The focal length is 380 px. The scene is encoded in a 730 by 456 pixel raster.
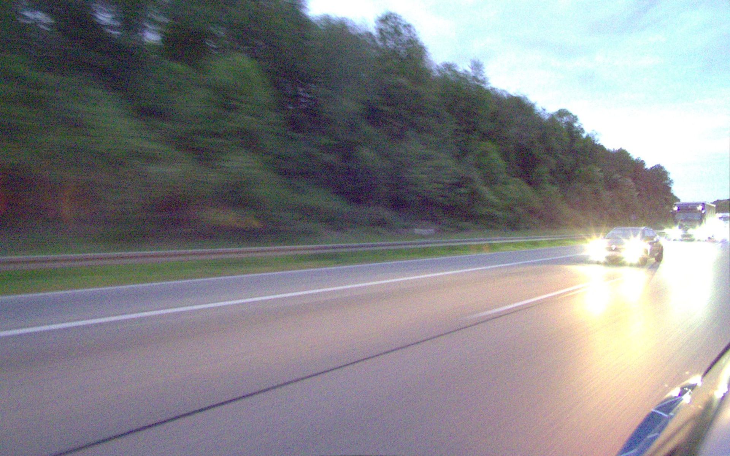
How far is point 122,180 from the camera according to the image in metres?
18.6

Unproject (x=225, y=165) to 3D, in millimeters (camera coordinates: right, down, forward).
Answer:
(-7792, -3232, 21783)

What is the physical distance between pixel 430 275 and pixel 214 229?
578 inches

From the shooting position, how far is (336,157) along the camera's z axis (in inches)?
1234

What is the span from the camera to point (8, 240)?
16.2m

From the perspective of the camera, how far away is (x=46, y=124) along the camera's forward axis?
59.9 ft

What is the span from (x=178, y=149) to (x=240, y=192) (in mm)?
4613

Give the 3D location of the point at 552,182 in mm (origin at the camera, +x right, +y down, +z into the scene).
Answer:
(28831, -5909, 56688)

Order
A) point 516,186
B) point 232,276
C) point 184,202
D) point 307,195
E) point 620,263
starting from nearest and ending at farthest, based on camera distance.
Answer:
point 232,276, point 620,263, point 184,202, point 307,195, point 516,186

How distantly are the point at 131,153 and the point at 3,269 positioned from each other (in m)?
12.2

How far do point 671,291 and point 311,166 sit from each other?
26598mm

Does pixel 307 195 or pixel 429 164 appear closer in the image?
pixel 307 195

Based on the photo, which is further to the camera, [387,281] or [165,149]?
[165,149]

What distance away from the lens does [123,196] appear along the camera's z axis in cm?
1810

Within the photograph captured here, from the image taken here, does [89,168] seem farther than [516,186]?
No

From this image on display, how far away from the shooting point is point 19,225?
55.0ft

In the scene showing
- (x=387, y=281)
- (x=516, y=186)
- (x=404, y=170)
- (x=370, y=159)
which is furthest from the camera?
(x=516, y=186)

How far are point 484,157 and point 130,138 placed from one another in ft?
136

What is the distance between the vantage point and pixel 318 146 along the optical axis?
109ft

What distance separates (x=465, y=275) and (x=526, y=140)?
2255 inches

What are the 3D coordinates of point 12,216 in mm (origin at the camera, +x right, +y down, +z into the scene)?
(-16155, -337, 17558)

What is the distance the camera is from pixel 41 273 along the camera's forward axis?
30.9 feet

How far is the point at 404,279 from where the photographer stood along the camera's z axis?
34.3 ft
